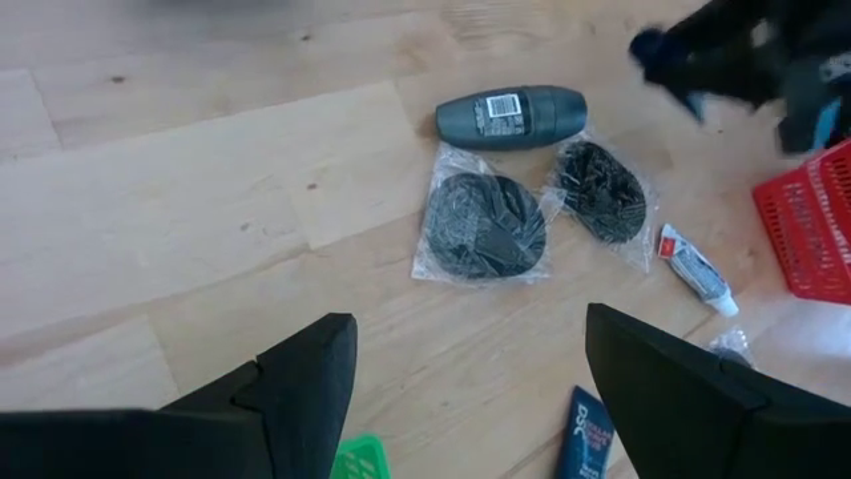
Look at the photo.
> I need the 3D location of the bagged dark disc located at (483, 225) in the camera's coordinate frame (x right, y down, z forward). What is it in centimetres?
(3.7, -1.3, 29.8)
